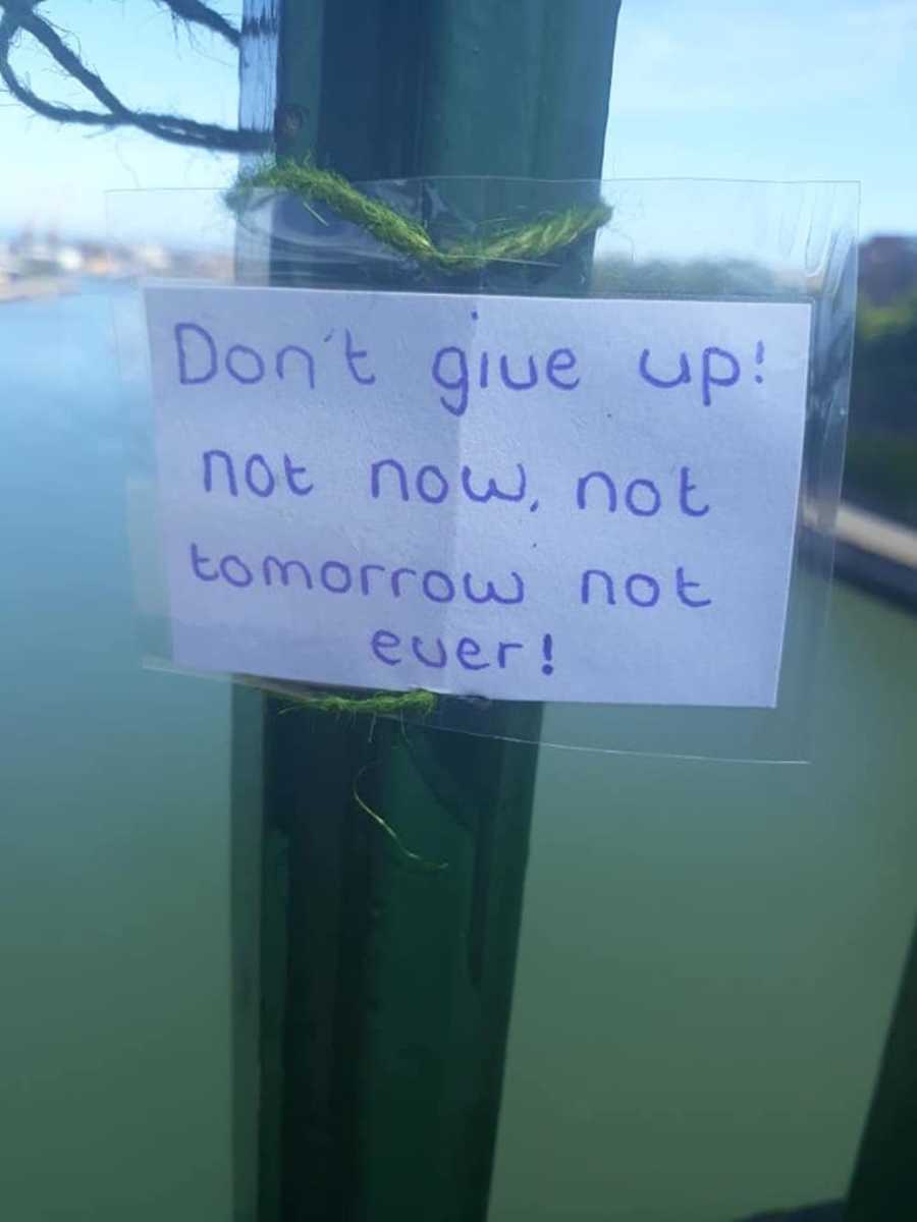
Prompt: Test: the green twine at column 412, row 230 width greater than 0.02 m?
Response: No

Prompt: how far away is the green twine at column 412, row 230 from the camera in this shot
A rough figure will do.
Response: Its depth is about 0.37 m.

